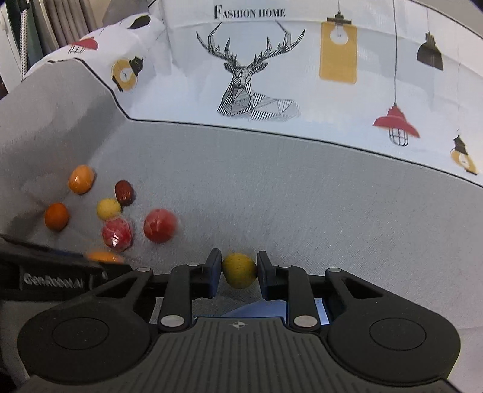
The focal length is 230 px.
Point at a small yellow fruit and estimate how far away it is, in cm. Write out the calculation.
Location: (239, 269)
Edges: (239, 253), (239, 289)
Span in the image = 289 − 253 = 36 px
True span ≈ 2.2 cm
Depth = focal length × true span / span in the image = 230 × 2.2 / 36 = 14.1 cm
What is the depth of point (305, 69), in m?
0.299
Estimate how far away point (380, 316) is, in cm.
5.2
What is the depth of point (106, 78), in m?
0.267
